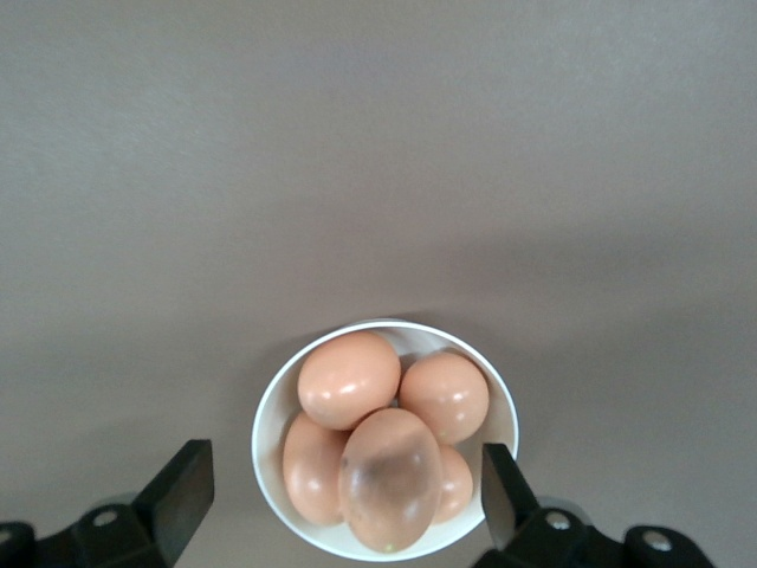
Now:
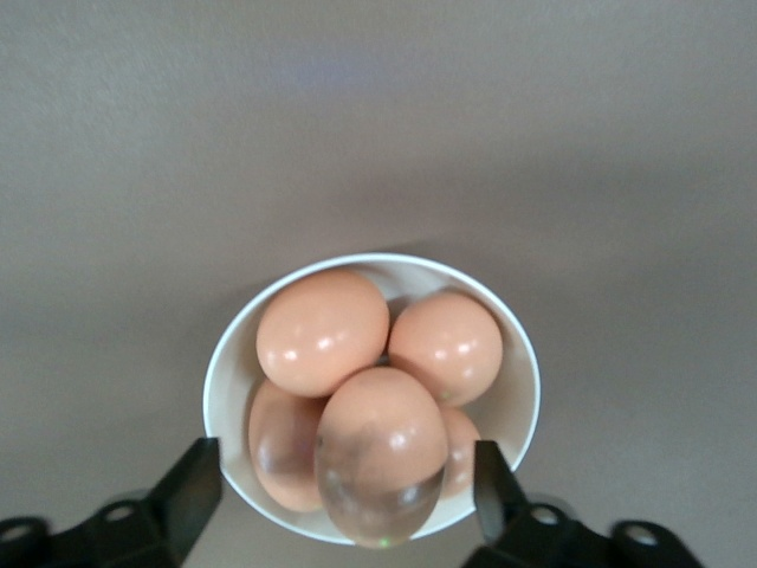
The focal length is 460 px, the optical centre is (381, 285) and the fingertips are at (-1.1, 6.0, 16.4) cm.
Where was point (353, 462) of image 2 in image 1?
[370, 479]
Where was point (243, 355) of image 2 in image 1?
[282, 396]
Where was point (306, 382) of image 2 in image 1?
[336, 417]
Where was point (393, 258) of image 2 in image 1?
[405, 325]
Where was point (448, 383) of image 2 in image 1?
[445, 425]
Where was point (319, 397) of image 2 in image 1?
[345, 429]
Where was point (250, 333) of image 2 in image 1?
[291, 377]
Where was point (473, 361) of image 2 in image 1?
[465, 407]
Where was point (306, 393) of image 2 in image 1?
[335, 426]
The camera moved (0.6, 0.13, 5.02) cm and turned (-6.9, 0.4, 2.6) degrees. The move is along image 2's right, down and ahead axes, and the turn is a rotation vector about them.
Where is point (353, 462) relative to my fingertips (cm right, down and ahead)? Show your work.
Same point in image 1: (370, 479)
Lens distortion: small
Corrected for the turn = (370, 479) rotated by (6.9, -0.4, -2.6) degrees = (375, 417)
Shift in y = 417 - 462 = -45 px
Pixels from centre = 417 - 285 = 132 px
Depth = (focal length × move down - pixels from centre × move ahead) / shift = (460 × 0.13 - 132 × 5.02) / (-45) = (59.8 - 662.64) / (-45) = -602.84 / (-45) = 13.4 cm
Right of the camera = (x - centre x) × depth / focal length = (353 - 381) × 13.4 / 460 = -0.8 cm
Down from the camera = (y - centre y) × depth / focal length = (462 - 285) × 13.4 / 460 = 5.2 cm
From the fingertips = (right, down, depth) - fingertips = (-0.8, 5.2, 13.4) - (-1.1, 6.0, 16.4) = (0.3, -0.8, -3.0) cm
Would closing now pinch that exact spot? maybe
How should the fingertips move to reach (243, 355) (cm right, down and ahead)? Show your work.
Same point in image 1: (282, 396)
Lens distortion: small
Corrected for the turn = (282, 396) rotated by (6.9, -0.4, -2.6) degrees = (285, 343)
Shift in x = 285 - 243 = 42 px
Pixels from centre = 285 - 381 = -96 px
Depth = (focal length × move right - pixels from centre × move ahead) / shift = (460 × 0.6 - (-96) × 5.02) / 42 = (276 - (-481.92)) / 42 = 757.92 / 42 = 18.0 cm
Right of the camera = (x - centre x) × depth / focal length = (243 - 381) × 18.0 / 460 = -5.4 cm
Down from the camera = (y - centre y) × depth / focal length = (355 - 285) × 18.0 / 460 = 2.7 cm
From the fingertips = (right, down, depth) - fingertips = (-5.4, 2.7, 18.0) - (-1.1, 6.0, 16.4) = (-4.3, -3.3, 1.6) cm
Would closing now pinch that exact spot? no
